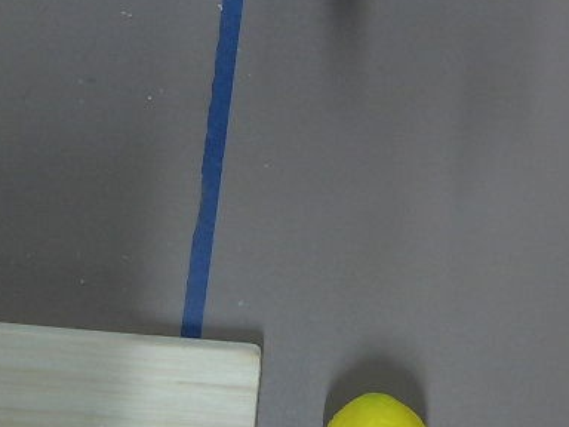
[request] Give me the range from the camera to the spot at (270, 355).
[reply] Roughly 34.7 cm from the viewpoint.
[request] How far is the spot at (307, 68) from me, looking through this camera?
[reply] It's roughly 33.5 cm from the lens.
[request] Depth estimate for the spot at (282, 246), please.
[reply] Roughly 34.3 cm.
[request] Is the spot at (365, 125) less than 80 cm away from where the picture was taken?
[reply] yep
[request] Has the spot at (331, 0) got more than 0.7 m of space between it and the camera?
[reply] nope
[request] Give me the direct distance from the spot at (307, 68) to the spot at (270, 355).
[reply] I'd say 14.3 cm.
